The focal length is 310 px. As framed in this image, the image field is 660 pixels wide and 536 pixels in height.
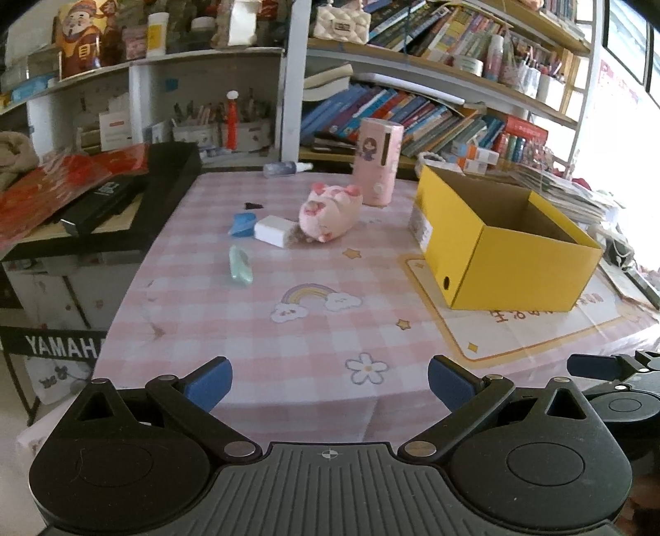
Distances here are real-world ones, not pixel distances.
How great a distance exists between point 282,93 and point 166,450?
0.781m

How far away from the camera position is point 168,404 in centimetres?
7.5

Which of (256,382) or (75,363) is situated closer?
(256,382)

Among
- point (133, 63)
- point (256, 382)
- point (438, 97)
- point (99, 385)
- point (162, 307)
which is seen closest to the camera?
point (99, 385)

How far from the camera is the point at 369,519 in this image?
0.041 meters

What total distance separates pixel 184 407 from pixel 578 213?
1.000 m

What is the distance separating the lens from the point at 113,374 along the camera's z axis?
0.236 meters

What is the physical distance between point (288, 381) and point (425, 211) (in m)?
0.338

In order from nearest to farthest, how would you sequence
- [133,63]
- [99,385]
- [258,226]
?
[99,385]
[258,226]
[133,63]

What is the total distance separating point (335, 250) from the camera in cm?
44.6

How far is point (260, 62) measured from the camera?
75.2 centimetres

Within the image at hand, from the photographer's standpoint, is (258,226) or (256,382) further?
(258,226)

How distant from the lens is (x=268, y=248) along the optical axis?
0.434 m

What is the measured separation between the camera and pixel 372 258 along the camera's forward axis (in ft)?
1.454

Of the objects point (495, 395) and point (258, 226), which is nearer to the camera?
point (495, 395)

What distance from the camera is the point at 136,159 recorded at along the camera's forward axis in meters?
0.559

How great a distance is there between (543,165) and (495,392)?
111.9 centimetres

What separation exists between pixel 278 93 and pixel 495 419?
793mm

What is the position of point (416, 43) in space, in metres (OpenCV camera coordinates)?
(0.228, -0.653, 0.621)

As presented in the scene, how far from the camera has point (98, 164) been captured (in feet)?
1.678

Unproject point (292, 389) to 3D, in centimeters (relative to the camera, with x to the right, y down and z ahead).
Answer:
(-3.5, 9.3, 26.1)

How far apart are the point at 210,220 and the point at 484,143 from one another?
0.840m

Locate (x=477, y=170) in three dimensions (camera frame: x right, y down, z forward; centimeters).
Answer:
(44.3, -34.8, 82.1)
